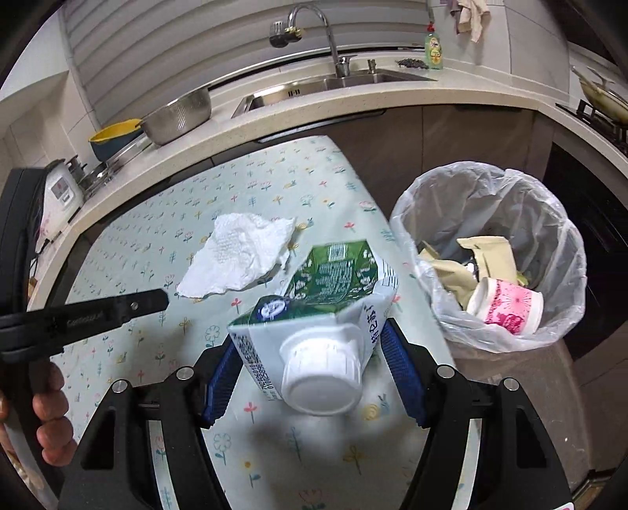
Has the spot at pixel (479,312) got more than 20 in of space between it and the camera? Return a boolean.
false
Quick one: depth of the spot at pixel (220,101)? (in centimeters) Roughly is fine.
79
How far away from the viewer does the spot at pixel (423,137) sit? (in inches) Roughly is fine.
20
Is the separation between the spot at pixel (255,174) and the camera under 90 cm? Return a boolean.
true
